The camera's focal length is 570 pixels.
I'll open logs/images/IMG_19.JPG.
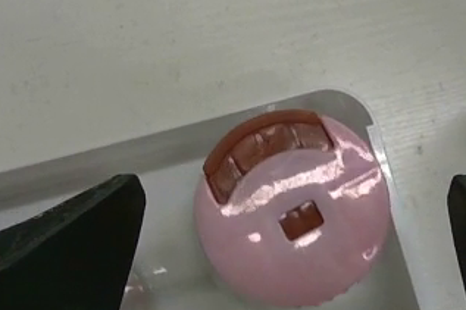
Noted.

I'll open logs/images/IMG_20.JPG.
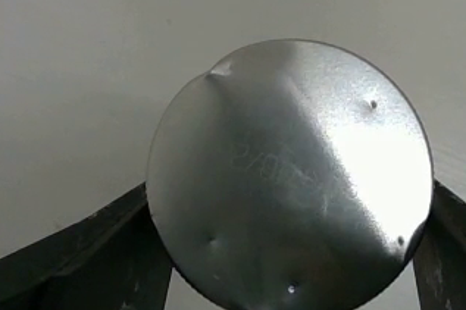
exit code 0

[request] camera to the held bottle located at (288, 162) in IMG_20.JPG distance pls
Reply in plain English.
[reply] The depth is 11.0 cm.
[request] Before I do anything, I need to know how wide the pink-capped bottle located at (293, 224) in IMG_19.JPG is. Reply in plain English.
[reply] Maybe 4.6 cm.
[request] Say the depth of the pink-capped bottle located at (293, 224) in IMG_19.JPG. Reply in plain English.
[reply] Somewhere near 13.4 cm.
